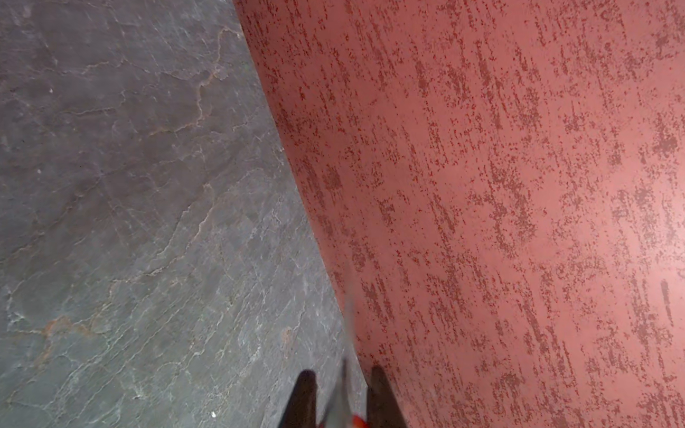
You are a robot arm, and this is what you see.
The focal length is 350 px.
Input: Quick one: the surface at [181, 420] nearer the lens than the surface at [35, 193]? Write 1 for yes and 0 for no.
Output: 0
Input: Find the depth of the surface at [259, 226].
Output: 453 mm
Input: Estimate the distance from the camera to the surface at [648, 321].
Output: 501 mm
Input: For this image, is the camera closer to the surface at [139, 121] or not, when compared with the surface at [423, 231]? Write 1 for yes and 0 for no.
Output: 1
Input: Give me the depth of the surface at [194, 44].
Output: 413 mm
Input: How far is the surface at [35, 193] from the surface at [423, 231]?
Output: 475 mm
